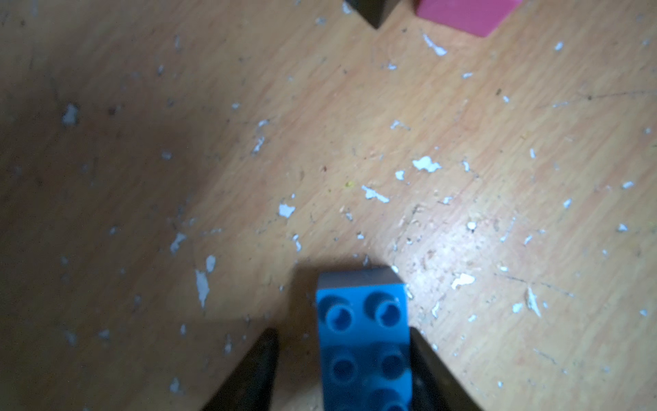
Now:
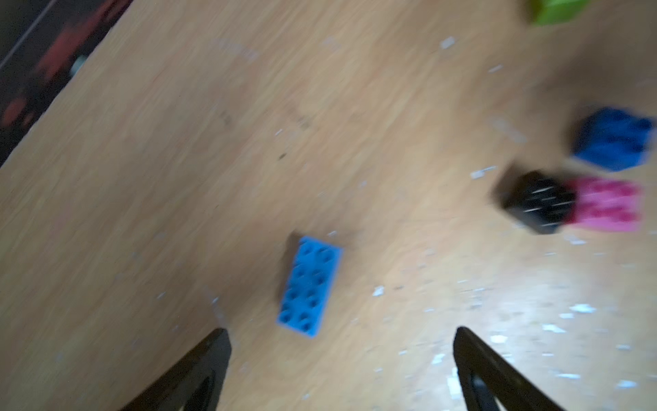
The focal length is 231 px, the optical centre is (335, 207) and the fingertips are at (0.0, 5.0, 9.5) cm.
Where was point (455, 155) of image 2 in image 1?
out of view
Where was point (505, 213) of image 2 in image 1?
out of view
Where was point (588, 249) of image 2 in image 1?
[453, 67]
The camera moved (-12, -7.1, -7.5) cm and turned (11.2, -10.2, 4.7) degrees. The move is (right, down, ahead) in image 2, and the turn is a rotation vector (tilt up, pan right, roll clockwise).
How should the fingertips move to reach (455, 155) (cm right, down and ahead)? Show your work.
Match in image 1: out of view, so can't triangulate
Estimated depth: about 18.5 cm
Right of the camera: about 9.6 cm
Down from the camera: about -4.0 cm
From the fingertips = (right, down, depth) - fingertips = (9.6, -4.0, 18.5) - (0.0, 5.0, 9.5) = (9.6, -9.0, 9.0) cm
Would closing now pinch that exact spot? no
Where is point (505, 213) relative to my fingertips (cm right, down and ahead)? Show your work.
Match in image 1: out of view, so can't triangulate
Estimated depth: about 17.6 cm
Right of the camera = (x - centre x) * depth / focal length = (505 - 335) * 17.6 / 231 = 13.0 cm
Down from the camera = (y - centre y) * depth / focal length = (213 - 207) * 17.6 / 231 = 0.5 cm
From the fingertips = (right, down, depth) - fingertips = (13.0, 0.5, 17.6) - (0.0, 5.0, 9.5) = (13.0, -4.5, 8.1) cm
Would closing now pinch that exact spot? no
